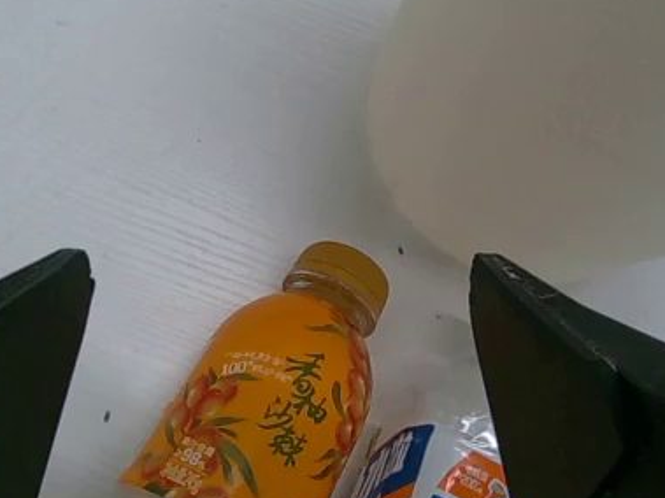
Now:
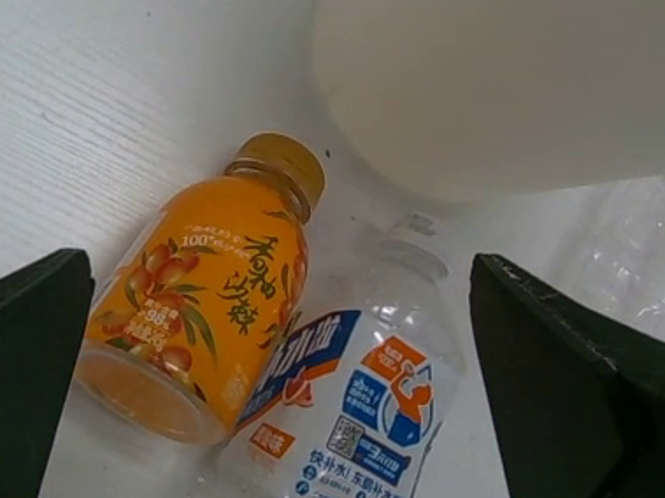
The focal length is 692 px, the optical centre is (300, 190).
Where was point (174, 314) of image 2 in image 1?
[210, 452]
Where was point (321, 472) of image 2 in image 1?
out of view
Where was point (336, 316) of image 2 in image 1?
[408, 433]
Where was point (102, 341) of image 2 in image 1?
[140, 486]
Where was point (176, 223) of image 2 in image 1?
[219, 351]
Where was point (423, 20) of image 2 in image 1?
[453, 100]
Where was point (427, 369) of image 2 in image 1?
hidden
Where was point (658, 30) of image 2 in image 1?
out of view
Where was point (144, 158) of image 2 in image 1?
[206, 283]
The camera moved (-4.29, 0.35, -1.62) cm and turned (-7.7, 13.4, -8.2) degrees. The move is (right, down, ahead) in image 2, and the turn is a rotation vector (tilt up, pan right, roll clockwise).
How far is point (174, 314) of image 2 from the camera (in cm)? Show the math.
Match in image 1: (210, 452)
Lens distortion: small
Corrected for the turn = (210, 452) rotated by (7.7, -13.4, 8.2) degrees = (13, 336)
Disparity in x = 13 − 174 = -161 px
Pixels from centre = 13 − 300 = -287 px
Depth = (focal length × move right − pixels from centre × move ahead) ÷ disparity = (692 × (-4.29) − (-287) × (-1.62)) ÷ (-161) = (-2968.68 − 464.94) ÷ (-161) = -3433.62 ÷ (-161) = 21.3 cm
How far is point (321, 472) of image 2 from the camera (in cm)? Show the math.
Match in image 1: out of view, so can't triangulate
Depth ≈ 23.4 cm
